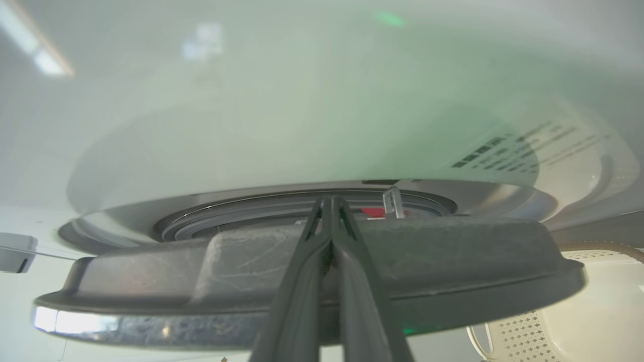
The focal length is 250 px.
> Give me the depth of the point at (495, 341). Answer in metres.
0.451 m
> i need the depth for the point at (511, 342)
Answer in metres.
0.437 m
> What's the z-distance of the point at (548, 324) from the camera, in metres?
0.412 m
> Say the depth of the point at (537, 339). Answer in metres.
0.417 m
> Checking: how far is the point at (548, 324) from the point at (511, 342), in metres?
0.069 m
